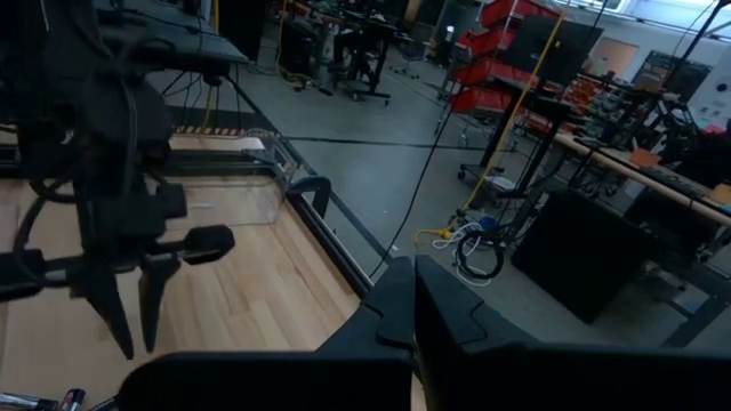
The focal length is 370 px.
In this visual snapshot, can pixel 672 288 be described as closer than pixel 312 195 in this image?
No

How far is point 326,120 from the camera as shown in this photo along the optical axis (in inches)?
141.80

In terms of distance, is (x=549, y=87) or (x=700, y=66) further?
(x=700, y=66)

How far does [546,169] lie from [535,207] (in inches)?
10.99

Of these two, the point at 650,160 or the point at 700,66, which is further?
the point at 700,66

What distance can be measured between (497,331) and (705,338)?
10.345 feet

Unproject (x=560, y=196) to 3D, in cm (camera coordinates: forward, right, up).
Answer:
(222.7, 115.4, 6.1)

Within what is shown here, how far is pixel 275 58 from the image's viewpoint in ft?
15.199

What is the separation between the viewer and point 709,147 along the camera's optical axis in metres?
2.209

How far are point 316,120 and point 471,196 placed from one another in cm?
160.6

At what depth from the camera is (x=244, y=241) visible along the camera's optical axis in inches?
22.85

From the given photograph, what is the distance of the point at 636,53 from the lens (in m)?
4.086

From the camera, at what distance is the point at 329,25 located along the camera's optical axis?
453.1 centimetres

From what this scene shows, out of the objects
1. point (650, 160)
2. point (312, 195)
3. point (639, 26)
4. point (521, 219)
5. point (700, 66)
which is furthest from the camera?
point (639, 26)

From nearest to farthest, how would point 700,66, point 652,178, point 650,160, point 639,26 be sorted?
point 652,178 → point 650,160 → point 700,66 → point 639,26

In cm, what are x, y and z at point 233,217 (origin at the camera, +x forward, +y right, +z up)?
(61.5, -22.1, -1.7)

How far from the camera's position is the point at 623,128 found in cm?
258.8

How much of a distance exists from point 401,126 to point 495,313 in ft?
13.782

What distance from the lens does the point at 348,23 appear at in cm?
421.8

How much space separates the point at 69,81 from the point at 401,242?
1.977m

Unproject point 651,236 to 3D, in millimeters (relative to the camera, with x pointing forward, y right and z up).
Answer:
(1884, 1447, -152)

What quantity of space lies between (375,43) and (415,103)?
105.3 cm

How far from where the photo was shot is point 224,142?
2.757ft
